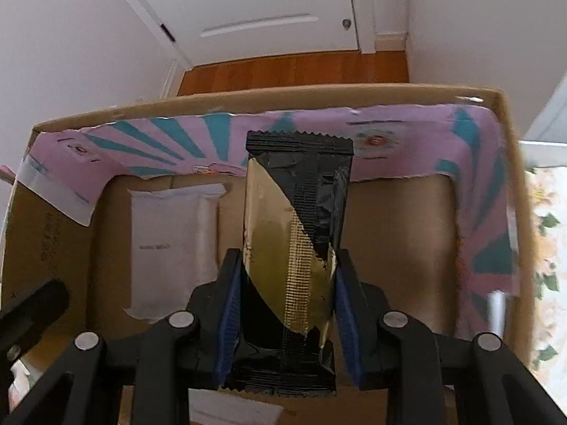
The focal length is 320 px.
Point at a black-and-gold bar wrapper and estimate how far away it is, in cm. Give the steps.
Pixel: (297, 172)
Endpoints: (243, 261), (335, 266)
Size in pixels = sqrt((335 - 243)^2 + (266 - 261)^2) = 92 px
True size ≈ 3.1 cm
Depth = focal length * true size / size in pixels = 320 * 3.1 / 92 = 10.8 cm
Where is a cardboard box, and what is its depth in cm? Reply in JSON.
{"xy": [401, 233], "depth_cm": 19.1}
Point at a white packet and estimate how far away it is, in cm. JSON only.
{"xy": [173, 224], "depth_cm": 20.7}
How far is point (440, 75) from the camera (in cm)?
56.9
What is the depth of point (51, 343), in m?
0.17
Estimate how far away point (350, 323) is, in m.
0.08
